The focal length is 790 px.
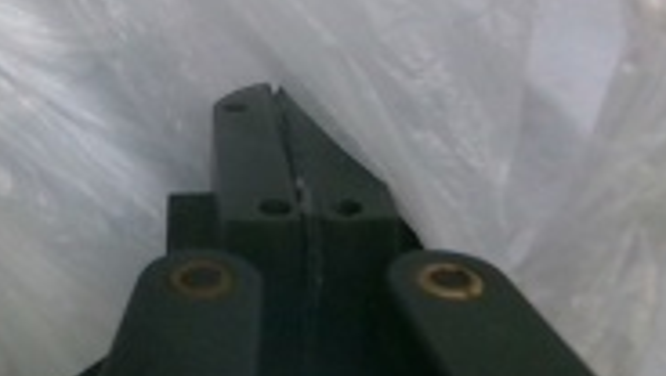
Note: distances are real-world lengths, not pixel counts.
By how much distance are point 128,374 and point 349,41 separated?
7.1 centimetres

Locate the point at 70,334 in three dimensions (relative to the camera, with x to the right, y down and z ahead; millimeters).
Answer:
(-31, 18, 92)

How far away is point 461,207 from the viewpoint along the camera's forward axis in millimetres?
113

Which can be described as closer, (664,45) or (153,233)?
(153,233)

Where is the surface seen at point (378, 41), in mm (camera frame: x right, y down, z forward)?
(6, -22, 120)

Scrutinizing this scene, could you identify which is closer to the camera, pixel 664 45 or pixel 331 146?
pixel 331 146

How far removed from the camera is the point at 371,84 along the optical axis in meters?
0.12

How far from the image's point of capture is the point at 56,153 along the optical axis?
9.7cm

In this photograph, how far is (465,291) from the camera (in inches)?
2.96

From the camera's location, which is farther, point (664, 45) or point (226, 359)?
point (664, 45)

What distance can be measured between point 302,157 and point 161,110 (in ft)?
0.08

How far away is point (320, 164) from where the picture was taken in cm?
9.2

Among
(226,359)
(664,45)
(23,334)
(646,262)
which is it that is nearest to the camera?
(226,359)

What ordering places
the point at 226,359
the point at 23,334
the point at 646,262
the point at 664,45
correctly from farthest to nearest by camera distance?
the point at 664,45 → the point at 646,262 → the point at 23,334 → the point at 226,359

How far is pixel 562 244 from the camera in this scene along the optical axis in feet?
0.37

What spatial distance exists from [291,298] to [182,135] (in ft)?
0.11

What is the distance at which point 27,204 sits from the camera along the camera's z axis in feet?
0.31

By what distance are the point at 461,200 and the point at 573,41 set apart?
3.6 centimetres

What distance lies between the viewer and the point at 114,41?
0.10m

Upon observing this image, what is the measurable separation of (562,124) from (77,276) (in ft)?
0.24

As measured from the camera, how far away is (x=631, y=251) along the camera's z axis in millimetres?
114

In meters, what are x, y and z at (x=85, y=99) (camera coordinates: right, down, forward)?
(-0.033, -0.012, 0.101)

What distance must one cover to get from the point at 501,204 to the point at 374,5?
1.38 inches
